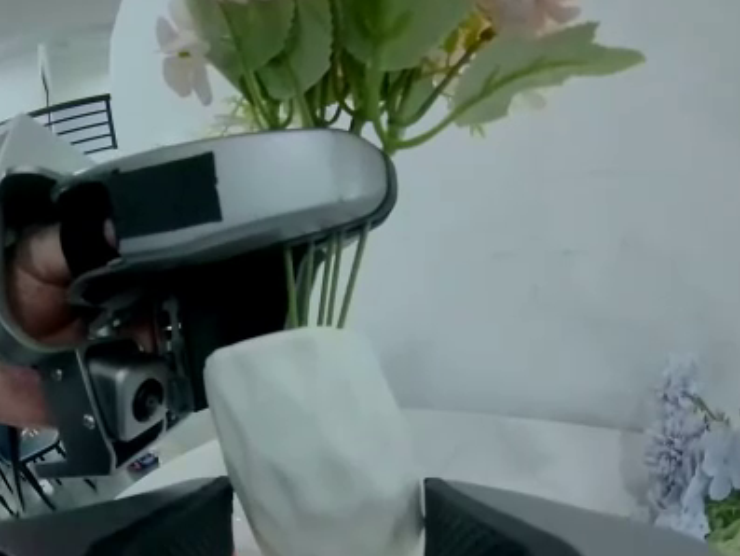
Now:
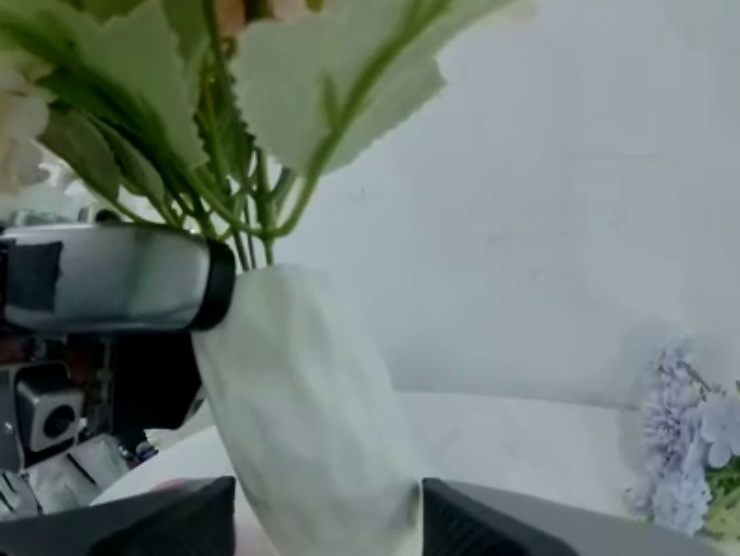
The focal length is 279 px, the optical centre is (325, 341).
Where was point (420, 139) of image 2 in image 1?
[422, 152]
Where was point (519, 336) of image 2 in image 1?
[522, 354]
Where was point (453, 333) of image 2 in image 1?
[456, 349]
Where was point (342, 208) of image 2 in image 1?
hidden
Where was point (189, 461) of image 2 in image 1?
[190, 477]
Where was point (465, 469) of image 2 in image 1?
hidden
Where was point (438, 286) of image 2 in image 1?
[441, 302]
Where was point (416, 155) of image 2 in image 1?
[419, 169]
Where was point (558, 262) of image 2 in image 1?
[563, 281]
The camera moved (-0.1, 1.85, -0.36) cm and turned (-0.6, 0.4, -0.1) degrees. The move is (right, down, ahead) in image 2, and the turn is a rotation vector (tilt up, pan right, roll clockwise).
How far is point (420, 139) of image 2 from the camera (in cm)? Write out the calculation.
Same point in image 1: (422, 152)
Lens distortion: too large to triangulate
Depth by eye ≈ 28.5 cm
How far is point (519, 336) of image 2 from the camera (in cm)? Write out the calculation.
Same point in image 1: (522, 354)
Lens distortion: too large to triangulate
Depth by eye ≈ 28.8 cm
